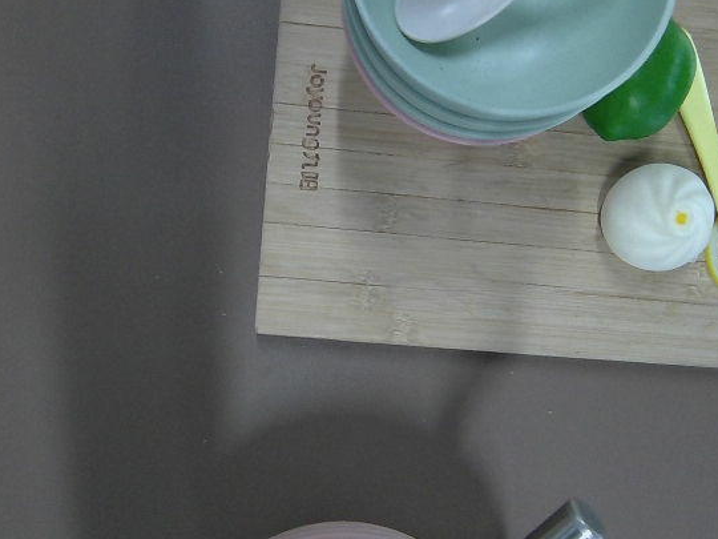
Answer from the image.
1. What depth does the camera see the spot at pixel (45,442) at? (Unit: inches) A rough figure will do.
That's 14 inches.
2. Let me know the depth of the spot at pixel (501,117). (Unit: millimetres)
241 millimetres or so.
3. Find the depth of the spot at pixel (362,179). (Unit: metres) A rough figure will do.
That's 0.35 metres.
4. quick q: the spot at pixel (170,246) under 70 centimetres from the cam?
Yes.
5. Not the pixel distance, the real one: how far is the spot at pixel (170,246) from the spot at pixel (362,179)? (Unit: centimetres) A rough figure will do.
12 centimetres or so.
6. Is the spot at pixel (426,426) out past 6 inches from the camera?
Yes.
